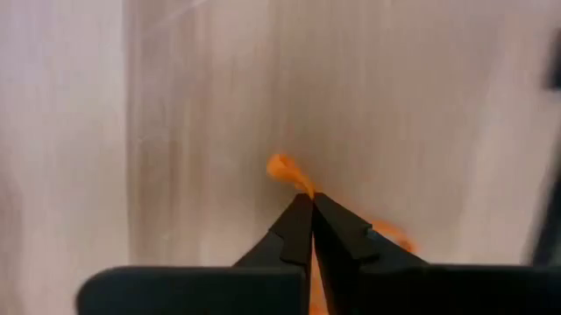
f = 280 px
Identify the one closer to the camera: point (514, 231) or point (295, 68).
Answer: Point (295, 68).
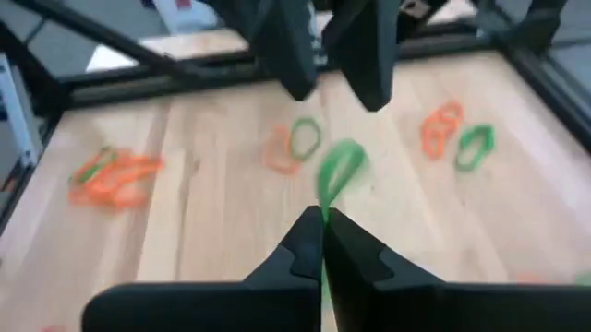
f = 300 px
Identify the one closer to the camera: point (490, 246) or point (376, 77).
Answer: Point (376, 77).
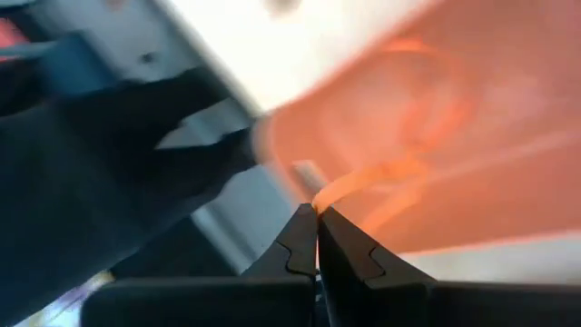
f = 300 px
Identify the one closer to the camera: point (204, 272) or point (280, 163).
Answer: Point (280, 163).
